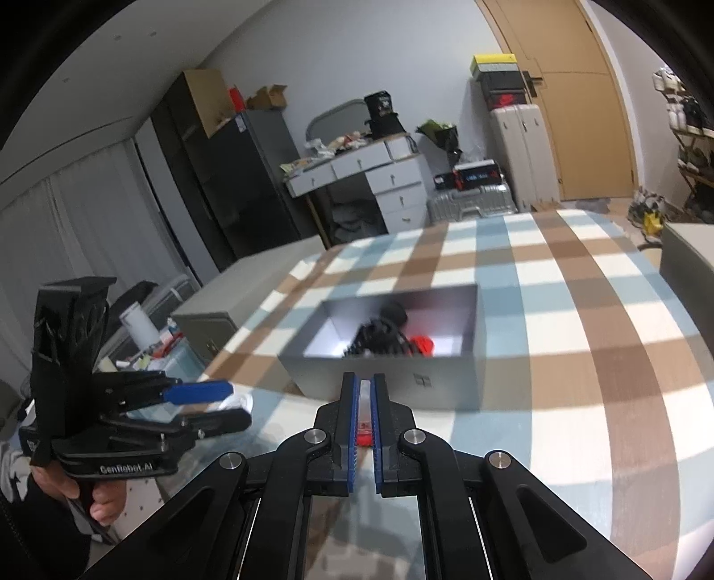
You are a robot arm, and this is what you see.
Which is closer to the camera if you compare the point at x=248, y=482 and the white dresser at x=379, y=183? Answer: The point at x=248, y=482 is nearer.
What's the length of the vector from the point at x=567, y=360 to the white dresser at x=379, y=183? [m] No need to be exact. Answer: Roughly 1.7 meters.
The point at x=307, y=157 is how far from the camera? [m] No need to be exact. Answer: The depth is 1.9 meters.
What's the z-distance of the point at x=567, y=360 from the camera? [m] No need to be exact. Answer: About 0.2 meters.
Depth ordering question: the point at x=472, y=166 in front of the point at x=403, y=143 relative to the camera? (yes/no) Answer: yes
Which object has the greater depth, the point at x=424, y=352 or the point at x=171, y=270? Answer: The more distant is the point at x=171, y=270.
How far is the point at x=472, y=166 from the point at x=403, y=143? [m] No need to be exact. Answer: Around 0.5 meters.
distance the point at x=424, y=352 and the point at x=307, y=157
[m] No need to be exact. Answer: Somewhere around 2.1 meters.
